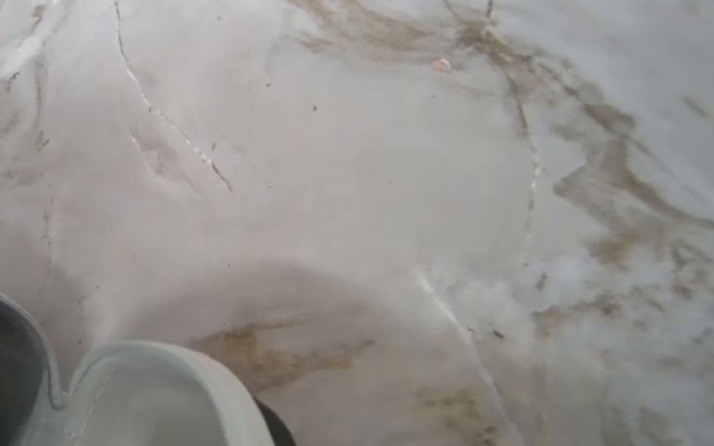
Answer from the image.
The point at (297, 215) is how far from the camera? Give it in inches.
6.5
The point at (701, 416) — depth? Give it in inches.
5.6
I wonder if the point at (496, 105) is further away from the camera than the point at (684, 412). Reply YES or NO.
YES
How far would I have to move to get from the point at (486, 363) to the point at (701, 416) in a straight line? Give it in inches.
1.8
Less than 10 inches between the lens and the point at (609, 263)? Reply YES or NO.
YES
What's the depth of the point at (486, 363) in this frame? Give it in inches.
5.7
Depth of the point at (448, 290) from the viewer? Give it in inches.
6.1
